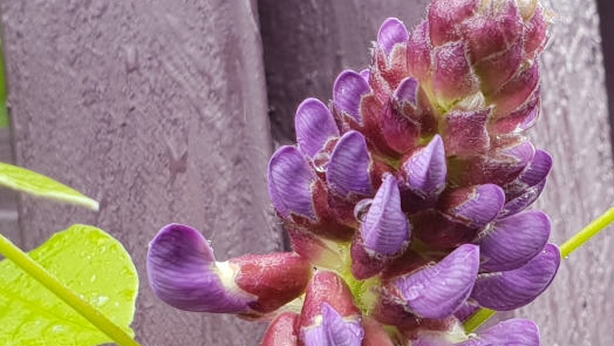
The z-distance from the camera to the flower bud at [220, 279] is one hundred thirty-nine millimetres.
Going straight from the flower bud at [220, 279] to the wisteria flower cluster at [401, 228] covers twenty-four millimetres.
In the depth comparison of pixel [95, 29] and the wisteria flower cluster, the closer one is the wisteria flower cluster.
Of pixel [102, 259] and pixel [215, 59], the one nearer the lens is pixel [102, 259].
